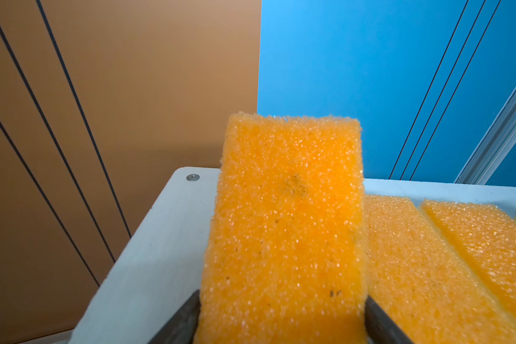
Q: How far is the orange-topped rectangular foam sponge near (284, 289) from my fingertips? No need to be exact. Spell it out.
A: one inch
